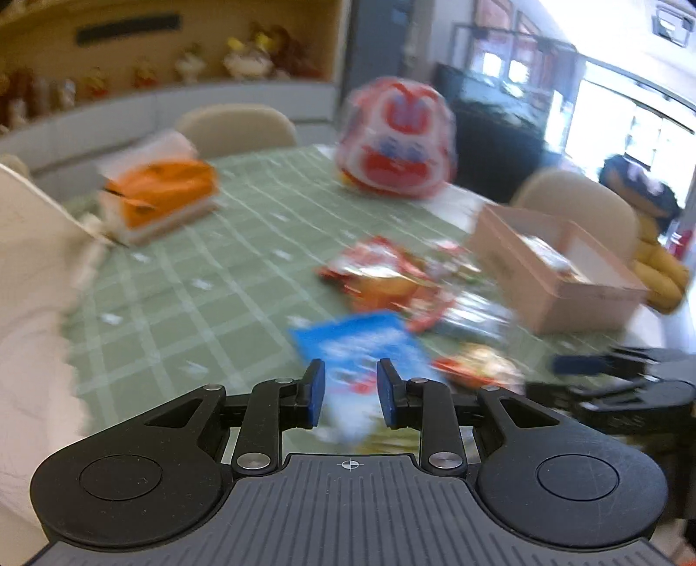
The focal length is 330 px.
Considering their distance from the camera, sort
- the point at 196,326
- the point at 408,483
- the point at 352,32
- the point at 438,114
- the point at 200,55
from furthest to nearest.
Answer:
the point at 352,32
the point at 200,55
the point at 438,114
the point at 196,326
the point at 408,483

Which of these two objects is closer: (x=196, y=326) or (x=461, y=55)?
(x=196, y=326)

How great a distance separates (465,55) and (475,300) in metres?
2.711

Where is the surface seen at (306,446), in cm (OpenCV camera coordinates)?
(-2.6, 10.0, 18.7)

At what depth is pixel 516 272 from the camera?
335mm

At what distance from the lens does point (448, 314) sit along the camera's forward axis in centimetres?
29.5

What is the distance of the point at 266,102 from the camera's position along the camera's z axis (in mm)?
1189

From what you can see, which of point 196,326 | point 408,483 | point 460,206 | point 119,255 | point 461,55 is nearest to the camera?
point 408,483

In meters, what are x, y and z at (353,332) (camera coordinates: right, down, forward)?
(0.004, 0.034, 0.250)

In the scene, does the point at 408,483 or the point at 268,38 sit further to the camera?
the point at 268,38

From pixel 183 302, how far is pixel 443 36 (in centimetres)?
266.7

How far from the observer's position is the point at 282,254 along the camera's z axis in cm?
36.5

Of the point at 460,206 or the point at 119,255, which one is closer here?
the point at 119,255

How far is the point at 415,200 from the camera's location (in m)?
0.554

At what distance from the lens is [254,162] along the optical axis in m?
0.570

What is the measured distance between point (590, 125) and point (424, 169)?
4092 mm

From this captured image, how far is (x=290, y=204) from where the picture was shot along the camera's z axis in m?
0.483

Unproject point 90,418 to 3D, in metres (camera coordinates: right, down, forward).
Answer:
(-0.183, 0.092, 0.162)

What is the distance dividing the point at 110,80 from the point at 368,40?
233.6cm

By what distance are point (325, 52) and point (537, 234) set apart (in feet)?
4.552

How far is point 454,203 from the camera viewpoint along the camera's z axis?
565 millimetres

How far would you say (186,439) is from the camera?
0.063 m

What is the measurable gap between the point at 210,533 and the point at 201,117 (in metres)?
0.934
